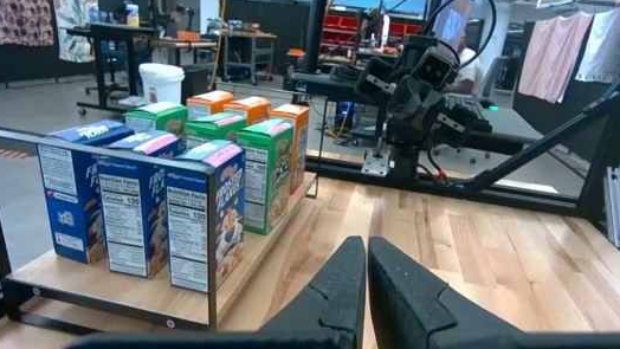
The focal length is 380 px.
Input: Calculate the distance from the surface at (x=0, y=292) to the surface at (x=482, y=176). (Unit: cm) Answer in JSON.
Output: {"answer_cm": 73.3}
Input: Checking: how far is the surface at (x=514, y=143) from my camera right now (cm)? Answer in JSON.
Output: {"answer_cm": 107.7}
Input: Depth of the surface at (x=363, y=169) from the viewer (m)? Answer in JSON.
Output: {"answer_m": 0.792}
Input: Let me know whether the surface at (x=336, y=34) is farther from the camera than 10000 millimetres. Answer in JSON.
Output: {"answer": false}
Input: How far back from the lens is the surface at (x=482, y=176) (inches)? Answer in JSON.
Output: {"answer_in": 28.9}
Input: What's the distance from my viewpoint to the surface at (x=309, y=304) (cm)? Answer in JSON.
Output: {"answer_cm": 6.6}
